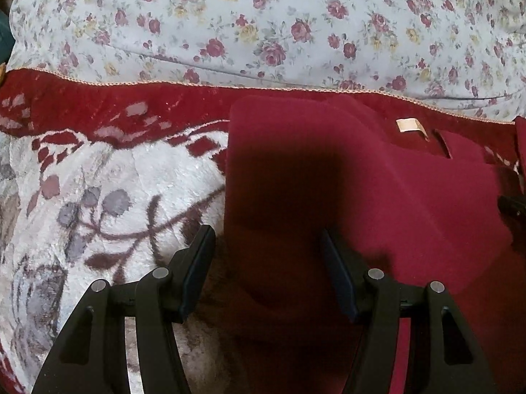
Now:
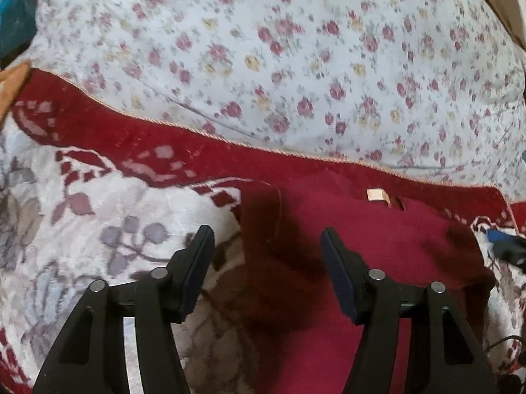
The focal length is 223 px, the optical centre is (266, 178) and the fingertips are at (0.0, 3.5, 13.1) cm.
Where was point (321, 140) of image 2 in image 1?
[328, 67]
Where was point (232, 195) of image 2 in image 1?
[214, 140]
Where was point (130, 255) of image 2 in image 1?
[87, 235]
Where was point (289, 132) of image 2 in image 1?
[287, 63]
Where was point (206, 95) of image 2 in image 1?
[181, 39]
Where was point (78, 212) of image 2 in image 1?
[47, 196]
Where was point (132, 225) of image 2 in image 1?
[92, 197]
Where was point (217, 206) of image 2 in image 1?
[194, 156]
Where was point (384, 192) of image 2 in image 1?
[418, 122]
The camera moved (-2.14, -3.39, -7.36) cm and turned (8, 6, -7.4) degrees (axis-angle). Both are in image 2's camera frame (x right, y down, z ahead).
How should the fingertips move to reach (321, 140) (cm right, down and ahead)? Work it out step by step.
Match in image 1: (328, 67)
Lens distortion: too large to triangulate
Depth by eye ≈ 35.7 cm
Right of the camera ≈ 9.1 cm
Down from the camera ≈ -6.4 cm
Offset = (right, down, depth) − fingertips = (9.1, -6.4, 35.7) − (0.0, 3.5, 13.1) = (9.1, -9.9, 22.6) cm
Between the fingers? no
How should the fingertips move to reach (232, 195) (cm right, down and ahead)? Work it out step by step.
Match in image 1: (214, 140)
Lens distortion: small
With the camera's turn undone = (214, 140) rotated by (-8, -6, 7.4) degrees = (193, 163)
Shift in x = 193 − 232 = -39 px
Pixels from centre = 193 − 266 = -73 px
Depth = (focal length × move right − pixels from centre × move ahead) ÷ shift = (223 × (-2.14) − (-73) × (-7.36)) ÷ (-39) = (-477.22 − 537.28) ÷ (-39) = -1014.5 ÷ (-39) = 26.0 cm
Right of the camera = (x − centre x) × depth ÷ focal length = (232 − 266) × 26.0 ÷ 223 = -4.0 cm
Down from the camera = (y − centre y) × depth ÷ focal length = (195 − 178) × 26.0 ÷ 223 = 2.0 cm
Offset = (right, down, depth) − fingertips = (-4.0, 2.0, 26.0) − (0.0, 3.5, 13.1) = (-4.0, -1.5, 12.9) cm
Between the fingers? no
